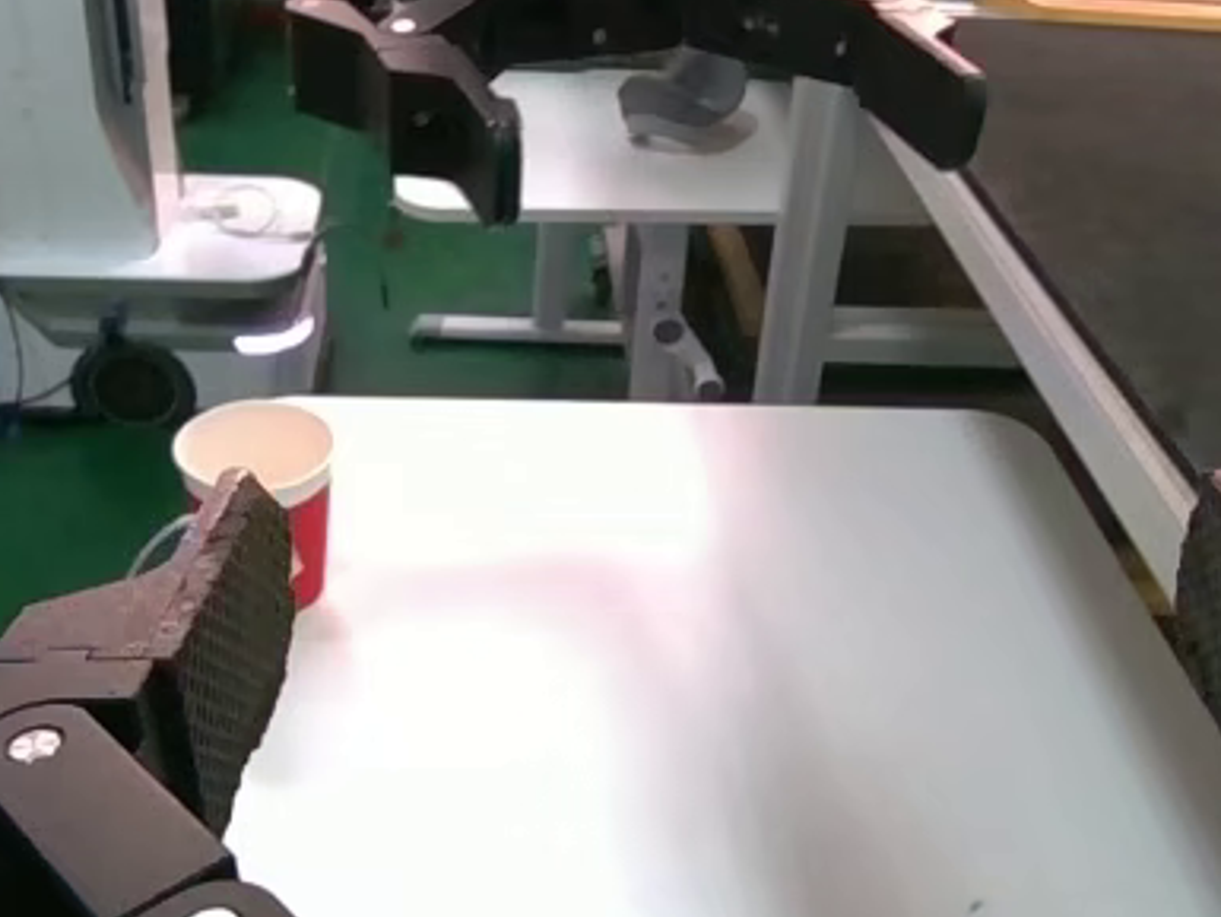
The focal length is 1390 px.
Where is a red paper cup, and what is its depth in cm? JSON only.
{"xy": [242, 429], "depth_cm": 76.4}
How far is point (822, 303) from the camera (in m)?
1.281
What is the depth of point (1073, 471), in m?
1.031
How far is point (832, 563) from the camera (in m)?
0.874
